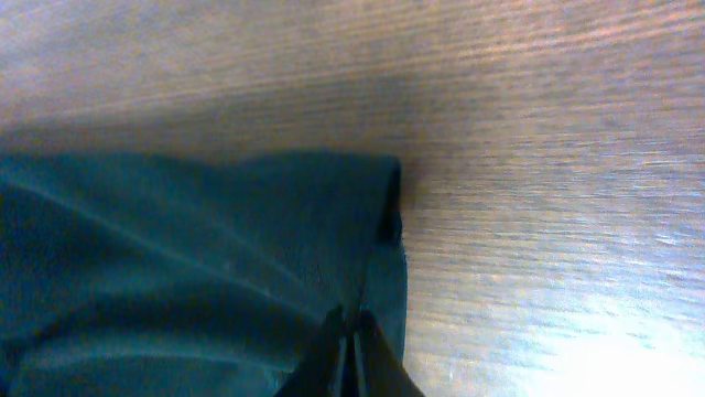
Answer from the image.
Input: How far apart are the spot at (275, 275) and the spot at (561, 180) in real space, point to point?
1: 5.9 cm 2: 1.6 cm 3: 11.3 cm 4: 3.1 cm
Output: 3: 11.3 cm
Input: how far is it the spot at (41, 167) to the spot at (475, 49)
1: 23.4 cm 2: 15.8 cm
Output: 1: 23.4 cm
Input: The spot at (41, 167) is it farther from camera than the spot at (561, 180)?
1: Yes 2: No
Output: 1: Yes
Input: Estimate how far the spot at (152, 181) lies from the spot at (461, 280) in the physical scene.
1: 7.9 cm 2: 4.3 cm 3: 14.6 cm
Output: 3: 14.6 cm
Input: Please report the distance between the lens and the spot at (461, 280).
1: 7.8 cm 2: 12.7 cm
Output: 2: 12.7 cm
Input: What's the depth of the spot at (152, 181) in this frame?
1: 17.1 cm 2: 27.3 cm
Output: 1: 17.1 cm
